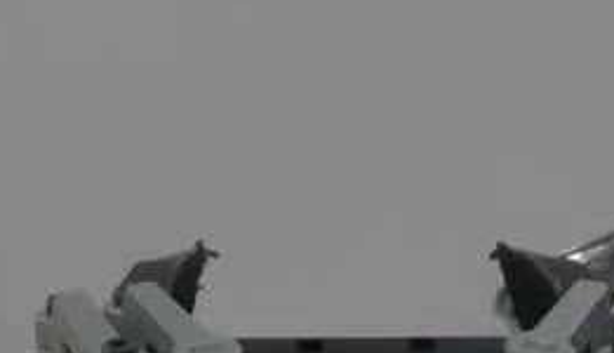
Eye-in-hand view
Tell me the distance between the surface at (601, 180) and the surface at (210, 307). [centimetres] Leave out the unit. 38.4
Checking: how far is the surface at (210, 307) from my camera right now? [centimetres] Leave out the unit. 71.4
How far back from the lens is the surface at (415, 128)? [centimetres] Leave out the unit. 72.4
depth from camera for the surface at (601, 180)
[centimetres] Leave out the unit. 73.8
how far away is the surface at (227, 116) from the surface at (459, 283)
[centimetres] Leave out the unit. 26.4
